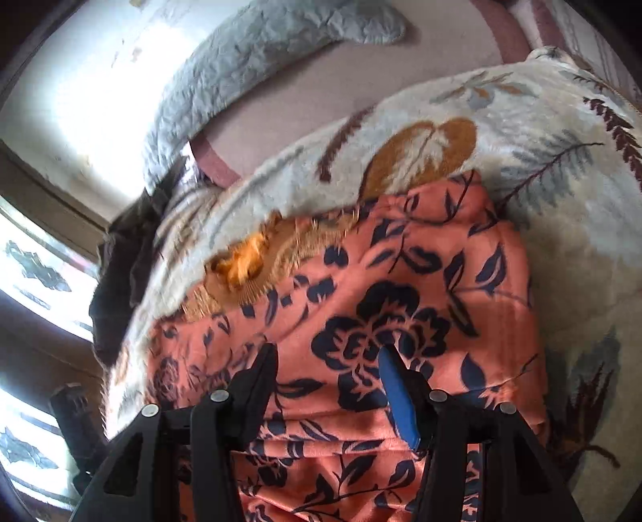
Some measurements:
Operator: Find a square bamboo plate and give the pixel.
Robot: There isn't a square bamboo plate in this view.
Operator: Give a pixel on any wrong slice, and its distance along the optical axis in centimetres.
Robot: I don't see any wrong slice in this image.
Operator: please estimate depth for point (189,220)
(Unit: centimetres)
Robot: 50.6 cm
